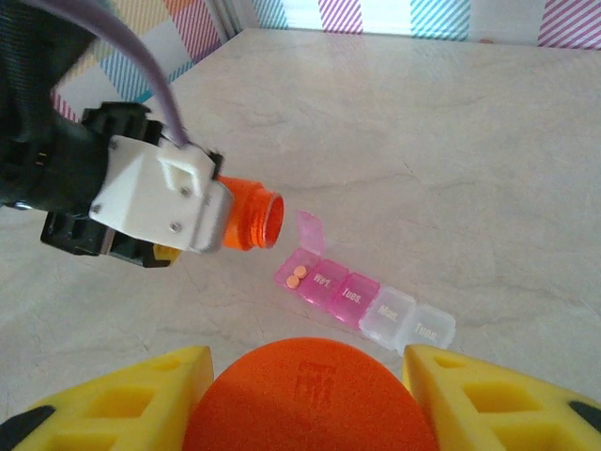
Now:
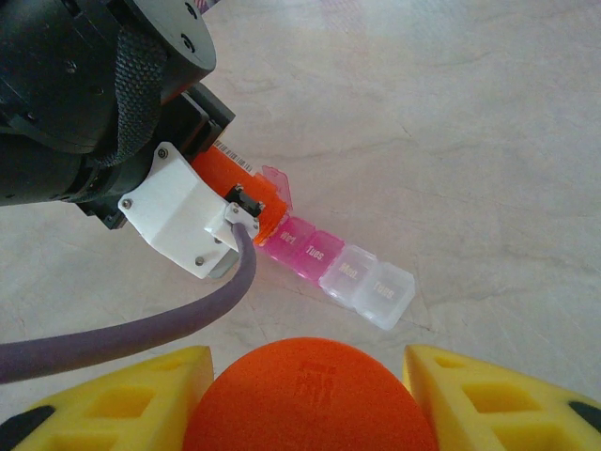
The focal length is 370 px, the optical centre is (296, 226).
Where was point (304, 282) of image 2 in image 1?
[312, 307]
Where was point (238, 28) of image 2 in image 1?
[250, 64]
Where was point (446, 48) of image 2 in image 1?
[445, 90]
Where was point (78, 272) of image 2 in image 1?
[93, 291]
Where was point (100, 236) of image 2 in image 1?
[116, 257]
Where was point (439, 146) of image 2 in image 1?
[438, 182]
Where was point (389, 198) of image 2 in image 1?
[391, 230]
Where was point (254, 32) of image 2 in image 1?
[265, 68]
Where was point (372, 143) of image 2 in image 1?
[375, 177]
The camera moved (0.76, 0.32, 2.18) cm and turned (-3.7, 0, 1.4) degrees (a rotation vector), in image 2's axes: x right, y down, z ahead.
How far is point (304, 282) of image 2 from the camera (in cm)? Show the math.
Same point in image 1: (312, 307)
Lens distortion: small
With the camera's turn undone = (312, 307) rotated by (3.7, 0, -1.4) degrees = (313, 282)
Parallax in x = 313 − 304 = 9 px, too small to triangulate
Depth by eye ≈ 29.3 cm
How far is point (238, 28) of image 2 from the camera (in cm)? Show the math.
Same point in image 1: (250, 64)
Lens distortion: small
With the camera's turn undone = (250, 64) rotated by (3.7, 0, -1.4) degrees = (244, 36)
Parallax in y = 36 − 28 = 8 px, too small to triangulate
Depth by eye ≈ 61.3 cm
